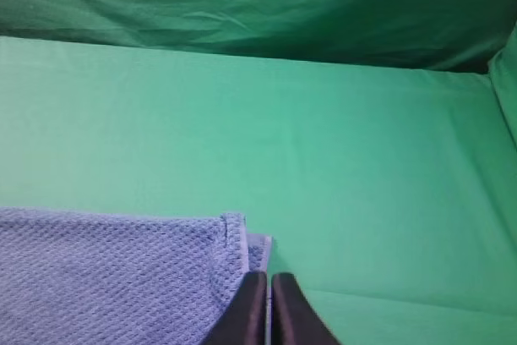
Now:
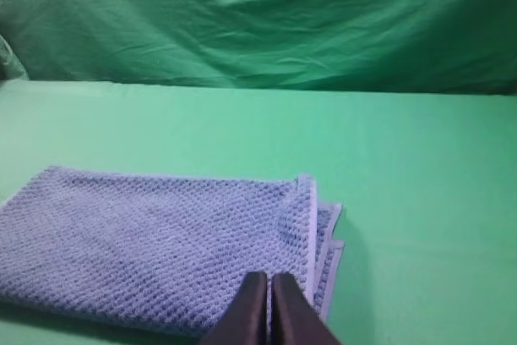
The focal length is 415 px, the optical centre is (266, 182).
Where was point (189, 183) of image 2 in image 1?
[104, 226]
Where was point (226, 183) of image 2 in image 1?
[147, 227]
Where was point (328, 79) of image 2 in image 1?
[246, 40]
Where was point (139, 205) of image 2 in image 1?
[50, 260]
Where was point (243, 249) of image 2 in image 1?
[176, 319]
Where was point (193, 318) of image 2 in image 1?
out of view
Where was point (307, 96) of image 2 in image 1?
[225, 65]
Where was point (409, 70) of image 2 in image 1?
[334, 35]
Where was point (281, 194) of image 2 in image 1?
[209, 237]
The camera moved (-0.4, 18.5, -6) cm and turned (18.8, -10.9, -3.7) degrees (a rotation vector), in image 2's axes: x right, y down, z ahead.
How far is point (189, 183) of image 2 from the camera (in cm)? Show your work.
Match in image 1: (104, 226)
Lens distortion: small
With the camera's turn undone = (104, 226) rotated by (-18.8, 10.9, 3.7) degrees = (173, 359)
Parallax in y = 359 - 183 = 176 px
Pixels from centre = 359 - 182 = 177 px
Depth = (focal length · move down - pixels from centre · move ahead) / parallax = (415 · 18.5 - 177 · (-6)) / 176 = (7677.5 - (-1062)) / 176 = 8739.5 / 176 = 49.7 cm
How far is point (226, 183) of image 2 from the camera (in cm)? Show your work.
Match in image 1: (147, 227)
Lens distortion: small
With the camera's turn undone = (147, 227) rotated by (-18.8, 10.9, 3.7) degrees = (215, 365)
Parallax in y = 365 - 183 = 182 px
Pixels from centre = 365 - 182 = 183 px
Depth = (focal length · move down - pixels from centre · move ahead) / parallax = (415 · 18.5 - 183 · (-6)) / 182 = (7677.5 - (-1098)) / 182 = 8775.5 / 182 = 48.2 cm
